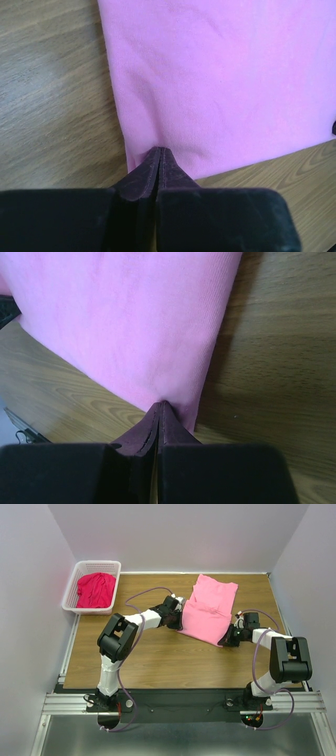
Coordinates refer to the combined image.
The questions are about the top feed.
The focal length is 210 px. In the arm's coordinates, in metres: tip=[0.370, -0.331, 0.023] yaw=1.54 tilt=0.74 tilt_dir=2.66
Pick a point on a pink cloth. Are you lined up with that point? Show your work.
Pink cloth: pixel (225, 79)
Where the gripper would land if it went straight down: (160, 150)
Offset right in the picture: about 0.048 m
Offset up in the picture: about 0.051 m
Picture right, in the arm's axes = (cos(yaw), sin(yaw)) = (cos(1.54), sin(1.54)) = (0.031, 1.000)
Picture up, in the arm's axes = (-sin(yaw), cos(yaw)) = (-1.000, 0.031)
Move = offset right * picture right + offset up * picture up = 0.048 * (0.031, 1.000) + 0.051 * (-1.000, 0.031) = (-0.050, 0.050) m
Target = tip + move = (0.370, -0.331) + (-0.050, 0.050) = (0.320, -0.281) m
Distance to move = sqrt((-0.050)^2 + 0.050^2) = 0.071 m
Lined up (within 0.02 m)? 0.071 >= 0.02, so no
